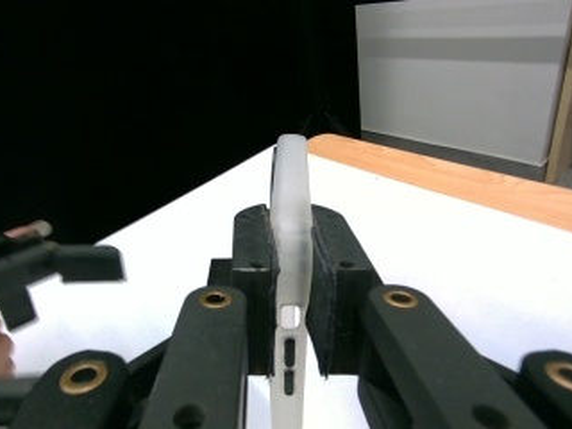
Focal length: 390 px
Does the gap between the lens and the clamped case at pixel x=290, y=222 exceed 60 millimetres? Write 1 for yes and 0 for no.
1
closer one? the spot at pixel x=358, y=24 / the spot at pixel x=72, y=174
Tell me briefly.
The spot at pixel x=72, y=174.
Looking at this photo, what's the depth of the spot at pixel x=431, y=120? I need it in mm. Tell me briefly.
About 1570 millimetres from the camera.
